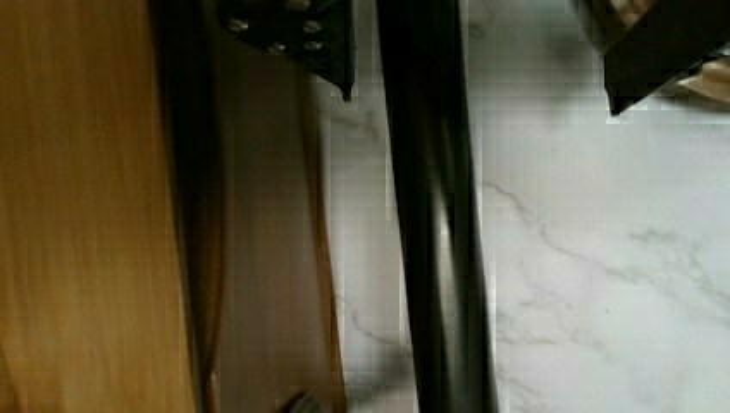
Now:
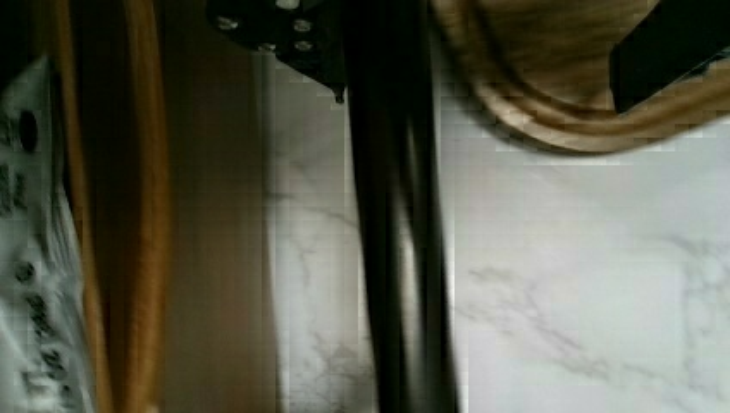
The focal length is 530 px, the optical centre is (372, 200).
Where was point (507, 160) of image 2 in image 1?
[668, 120]
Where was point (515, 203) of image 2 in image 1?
[678, 164]
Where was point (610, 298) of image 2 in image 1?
out of view
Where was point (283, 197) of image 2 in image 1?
hidden
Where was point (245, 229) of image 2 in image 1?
hidden
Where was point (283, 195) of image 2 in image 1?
hidden
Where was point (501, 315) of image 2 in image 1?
[664, 277]
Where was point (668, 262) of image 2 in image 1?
out of view
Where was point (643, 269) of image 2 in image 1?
out of view
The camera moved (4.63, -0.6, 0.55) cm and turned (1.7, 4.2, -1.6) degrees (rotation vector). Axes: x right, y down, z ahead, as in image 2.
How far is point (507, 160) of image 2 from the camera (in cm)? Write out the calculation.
In image 1: (668, 120)
Lens distortion: small
Corrected for the turn = (668, 120) rotated by (-1.7, -4.2, 1.6) degrees = (620, 146)
Disparity in x = 620 - 507 = 113 px
Pixels from centre = 620 - 372 = 248 px
Depth = (focal length · move right - pixels from centre · move ahead) / disparity = (530 · 4.63 - 248 · 0.55) / 113 = (2453.9 - 136.4) / 113 = 2317.5 / 113 = 20.5 cm
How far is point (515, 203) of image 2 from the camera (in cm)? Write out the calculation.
In image 1: (678, 164)
Lens distortion: small
Corrected for the turn = (678, 164) rotated by (-1.7, -4.2, 1.6) degrees = (628, 189)
Disparity in x = 628 - 515 = 113 px
Pixels from centre = 628 - 372 = 256 px
Depth = (focal length · move right - pixels from centre · move ahead) / disparity = (530 · 4.63 - 256 · 0.55) / 113 = (2453.9 - 140.8) / 113 = 2313.1 / 113 = 20.5 cm
